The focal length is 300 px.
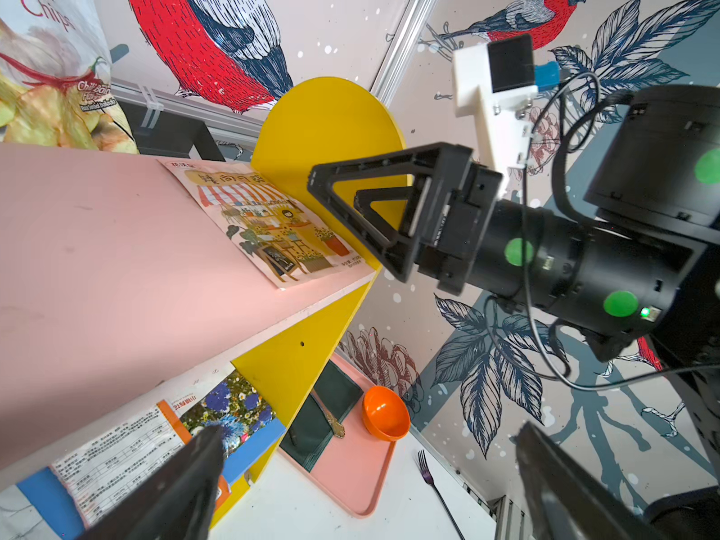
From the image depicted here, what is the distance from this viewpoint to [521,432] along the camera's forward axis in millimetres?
92

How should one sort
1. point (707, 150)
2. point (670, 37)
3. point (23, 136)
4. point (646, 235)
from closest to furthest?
point (707, 150), point (646, 235), point (23, 136), point (670, 37)

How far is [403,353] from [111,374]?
28.05 inches

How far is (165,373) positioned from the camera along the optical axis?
5.32 inches

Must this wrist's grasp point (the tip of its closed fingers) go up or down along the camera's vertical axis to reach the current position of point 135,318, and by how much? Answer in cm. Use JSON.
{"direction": "up", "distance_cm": 2.7}

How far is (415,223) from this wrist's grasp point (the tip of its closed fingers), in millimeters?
89

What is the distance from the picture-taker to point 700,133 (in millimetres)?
128

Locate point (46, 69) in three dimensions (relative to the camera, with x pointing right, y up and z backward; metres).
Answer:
(-0.227, 0.137, -0.225)

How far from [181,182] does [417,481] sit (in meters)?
0.659

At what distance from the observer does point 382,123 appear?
0.909 ft

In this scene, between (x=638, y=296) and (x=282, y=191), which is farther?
(x=282, y=191)

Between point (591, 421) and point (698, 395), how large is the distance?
0.556 m

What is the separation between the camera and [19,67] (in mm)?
213

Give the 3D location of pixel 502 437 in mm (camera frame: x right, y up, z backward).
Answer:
(327, -357, -688)

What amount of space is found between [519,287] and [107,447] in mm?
412

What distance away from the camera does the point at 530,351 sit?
2.050 ft

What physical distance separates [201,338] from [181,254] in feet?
0.215

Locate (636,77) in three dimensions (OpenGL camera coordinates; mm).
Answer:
(444, 290, -464)

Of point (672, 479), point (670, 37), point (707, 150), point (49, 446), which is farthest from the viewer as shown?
point (672, 479)

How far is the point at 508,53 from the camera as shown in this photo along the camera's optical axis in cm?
17.0

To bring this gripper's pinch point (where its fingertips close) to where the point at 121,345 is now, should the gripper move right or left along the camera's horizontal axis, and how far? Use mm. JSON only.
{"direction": "left", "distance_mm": 106}

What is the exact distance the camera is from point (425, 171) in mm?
142

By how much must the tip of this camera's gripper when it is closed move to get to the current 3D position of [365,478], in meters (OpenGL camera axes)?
(0.007, -0.318, -0.483)

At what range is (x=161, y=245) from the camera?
0.193m

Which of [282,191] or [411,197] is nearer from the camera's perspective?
[411,197]

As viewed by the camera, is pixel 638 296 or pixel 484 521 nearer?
pixel 638 296

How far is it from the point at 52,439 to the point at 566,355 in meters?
0.714
